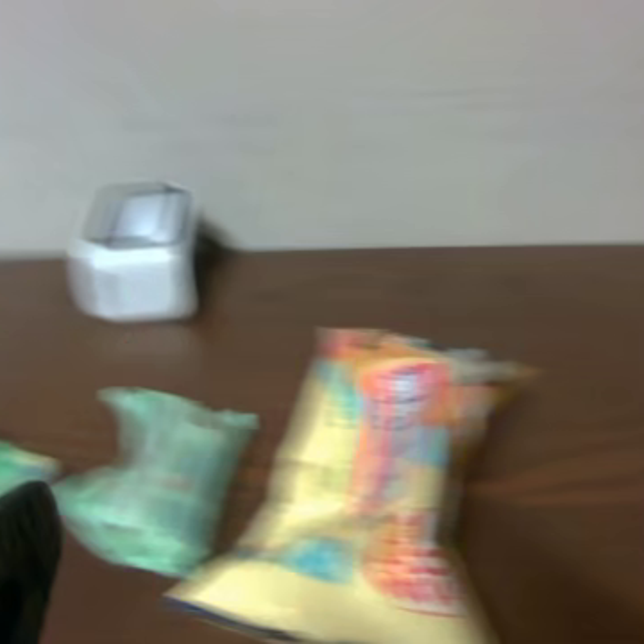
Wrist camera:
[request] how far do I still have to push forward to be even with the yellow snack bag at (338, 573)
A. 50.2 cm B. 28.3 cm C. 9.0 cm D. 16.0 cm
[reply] C
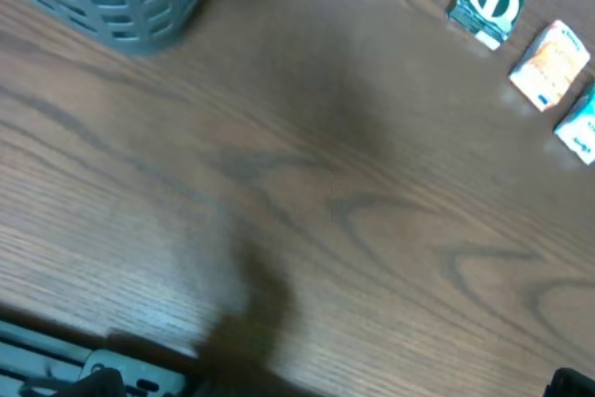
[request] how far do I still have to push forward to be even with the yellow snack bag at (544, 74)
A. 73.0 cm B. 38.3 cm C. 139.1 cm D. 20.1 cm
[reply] B
